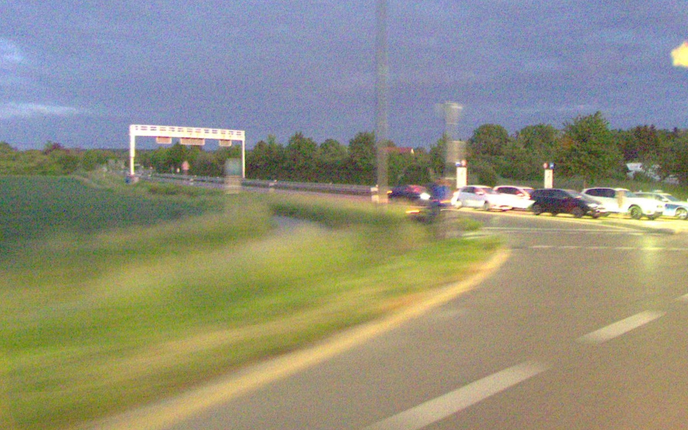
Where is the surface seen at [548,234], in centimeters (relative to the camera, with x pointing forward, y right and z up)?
(1689, 635, -58)

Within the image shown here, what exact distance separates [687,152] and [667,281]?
60.4m

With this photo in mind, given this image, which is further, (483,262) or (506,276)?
(483,262)

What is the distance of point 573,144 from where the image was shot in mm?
60483

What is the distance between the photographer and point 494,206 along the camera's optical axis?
108 feet

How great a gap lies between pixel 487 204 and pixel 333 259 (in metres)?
25.2

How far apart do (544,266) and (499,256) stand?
3.14 feet

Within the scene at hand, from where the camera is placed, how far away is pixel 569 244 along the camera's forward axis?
47.1 ft

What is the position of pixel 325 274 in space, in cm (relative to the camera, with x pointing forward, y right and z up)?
(858, -28, -89)

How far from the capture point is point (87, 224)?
2085 centimetres

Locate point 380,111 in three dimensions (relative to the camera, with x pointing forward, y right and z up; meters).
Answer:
(20.83, 1.40, 3.82)

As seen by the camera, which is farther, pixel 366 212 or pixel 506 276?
pixel 366 212

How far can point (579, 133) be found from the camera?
59.2 m

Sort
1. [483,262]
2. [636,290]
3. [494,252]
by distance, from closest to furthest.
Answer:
[636,290] < [483,262] < [494,252]

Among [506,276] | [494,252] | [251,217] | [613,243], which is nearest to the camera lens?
[506,276]

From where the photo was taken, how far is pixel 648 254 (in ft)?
40.8

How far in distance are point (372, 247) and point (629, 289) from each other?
16.3 feet

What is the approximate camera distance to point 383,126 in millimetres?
20880

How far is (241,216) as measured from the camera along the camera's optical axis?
19.6m

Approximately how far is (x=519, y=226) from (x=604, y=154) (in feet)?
148

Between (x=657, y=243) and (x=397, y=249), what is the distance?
7.79 meters

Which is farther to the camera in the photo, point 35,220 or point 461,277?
point 35,220

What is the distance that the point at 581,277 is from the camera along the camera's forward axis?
9.00 meters
